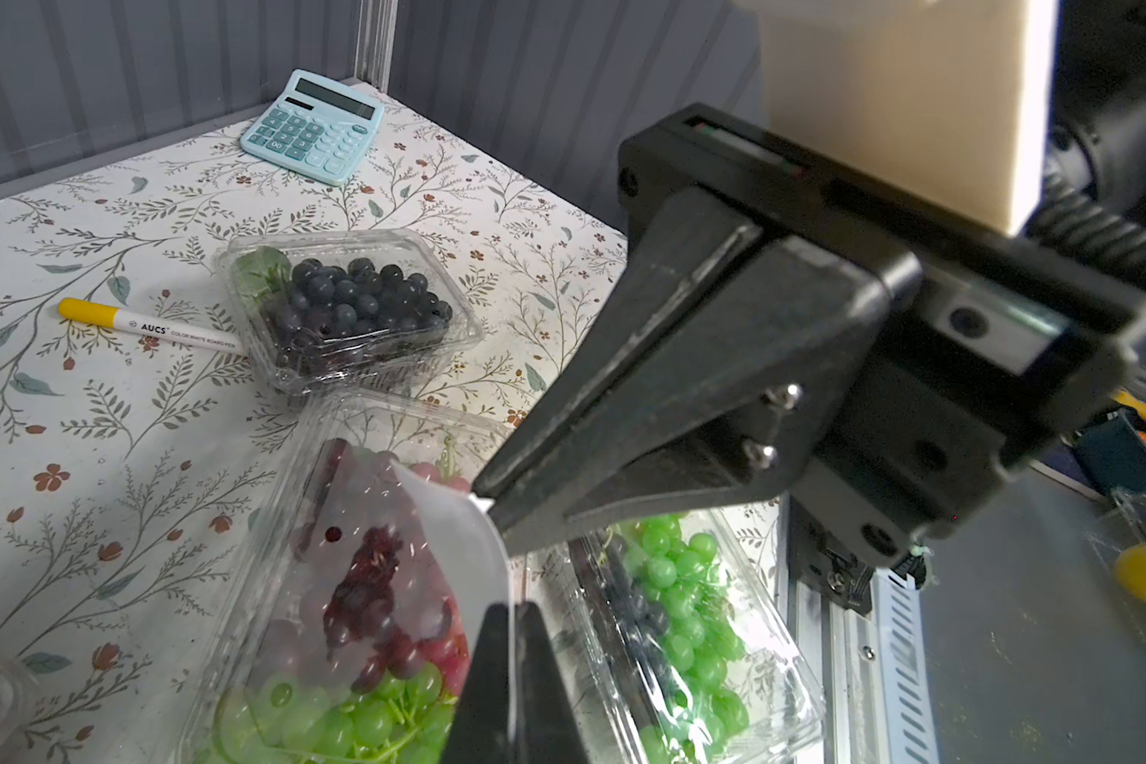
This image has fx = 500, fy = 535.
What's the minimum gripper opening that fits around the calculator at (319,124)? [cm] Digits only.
12.2

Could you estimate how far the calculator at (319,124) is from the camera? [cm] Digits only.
59.9

